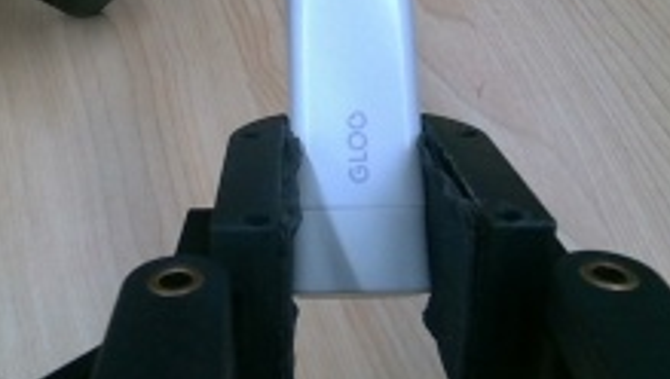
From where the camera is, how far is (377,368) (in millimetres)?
195

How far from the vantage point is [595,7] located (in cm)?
24.8

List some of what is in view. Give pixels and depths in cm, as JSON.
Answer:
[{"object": "tube", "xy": [350, 16], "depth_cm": 10.0}]

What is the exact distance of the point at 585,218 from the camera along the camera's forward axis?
215 millimetres

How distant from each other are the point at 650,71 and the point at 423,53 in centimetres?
8.0

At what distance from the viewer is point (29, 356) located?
19.1cm

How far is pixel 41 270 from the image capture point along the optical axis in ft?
0.656

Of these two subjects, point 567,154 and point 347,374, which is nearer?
point 347,374

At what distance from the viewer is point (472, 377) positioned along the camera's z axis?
0.269ft

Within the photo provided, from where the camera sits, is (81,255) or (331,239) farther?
(81,255)

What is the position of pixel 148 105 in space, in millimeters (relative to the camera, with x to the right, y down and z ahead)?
(-64, -29, 224)

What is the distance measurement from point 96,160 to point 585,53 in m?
0.175

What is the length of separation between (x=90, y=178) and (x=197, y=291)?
160mm

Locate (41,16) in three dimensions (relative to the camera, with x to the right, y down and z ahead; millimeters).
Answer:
(-109, -64, 236)

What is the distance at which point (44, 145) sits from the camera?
0.709 feet

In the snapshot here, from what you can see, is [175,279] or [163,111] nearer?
[175,279]

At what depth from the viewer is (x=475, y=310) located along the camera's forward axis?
7.9 centimetres
